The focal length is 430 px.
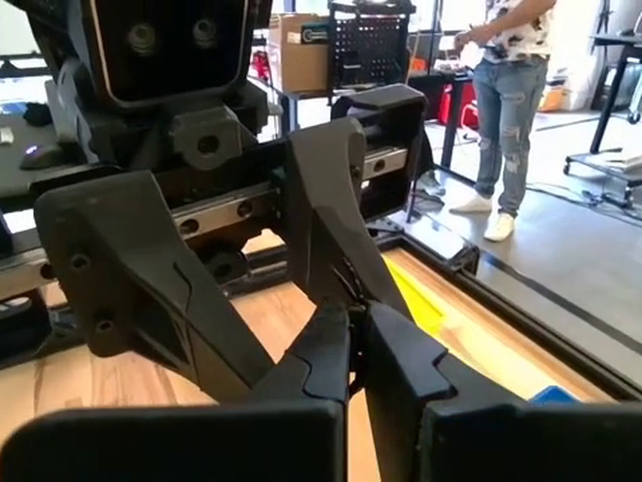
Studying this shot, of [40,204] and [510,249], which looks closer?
[40,204]

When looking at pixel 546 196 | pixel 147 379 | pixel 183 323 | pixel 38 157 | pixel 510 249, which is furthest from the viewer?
pixel 546 196

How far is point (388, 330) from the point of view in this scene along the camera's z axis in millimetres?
85

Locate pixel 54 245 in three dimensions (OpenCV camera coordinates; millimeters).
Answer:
(-65, 1, 105)

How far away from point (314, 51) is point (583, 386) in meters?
2.09

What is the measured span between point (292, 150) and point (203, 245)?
4.8 cm

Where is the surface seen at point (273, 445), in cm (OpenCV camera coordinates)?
(-0.4, 1.7, 3.5)

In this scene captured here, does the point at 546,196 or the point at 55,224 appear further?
the point at 546,196

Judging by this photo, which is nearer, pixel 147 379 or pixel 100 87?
pixel 100 87

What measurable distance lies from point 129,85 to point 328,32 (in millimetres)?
2268

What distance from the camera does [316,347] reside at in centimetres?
7.7

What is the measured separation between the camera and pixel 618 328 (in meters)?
1.85

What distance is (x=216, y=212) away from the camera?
0.14m

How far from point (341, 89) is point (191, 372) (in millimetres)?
2379

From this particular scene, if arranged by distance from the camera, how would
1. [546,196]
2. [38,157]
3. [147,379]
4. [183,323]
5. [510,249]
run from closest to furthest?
[183,323], [147,379], [38,157], [510,249], [546,196]

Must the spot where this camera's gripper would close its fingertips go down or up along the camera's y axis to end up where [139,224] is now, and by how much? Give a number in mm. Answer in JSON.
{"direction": "up", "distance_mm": 23}

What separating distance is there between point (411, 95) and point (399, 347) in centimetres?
11.8

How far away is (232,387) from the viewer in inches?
3.83

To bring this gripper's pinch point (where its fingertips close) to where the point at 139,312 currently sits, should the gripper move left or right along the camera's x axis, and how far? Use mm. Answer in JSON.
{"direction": "left", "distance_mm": 63}

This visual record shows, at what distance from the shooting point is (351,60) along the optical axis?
2264mm

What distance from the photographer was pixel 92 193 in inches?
4.19

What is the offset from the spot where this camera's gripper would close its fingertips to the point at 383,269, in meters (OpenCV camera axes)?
(0.006, -0.011, 0.009)

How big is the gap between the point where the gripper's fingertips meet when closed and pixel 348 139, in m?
0.06

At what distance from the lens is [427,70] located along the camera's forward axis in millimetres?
2698

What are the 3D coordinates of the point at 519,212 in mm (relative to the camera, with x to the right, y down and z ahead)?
(1305, -189, 2851)

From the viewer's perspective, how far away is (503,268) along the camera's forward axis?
2.25 metres

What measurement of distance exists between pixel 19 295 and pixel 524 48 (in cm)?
251.0
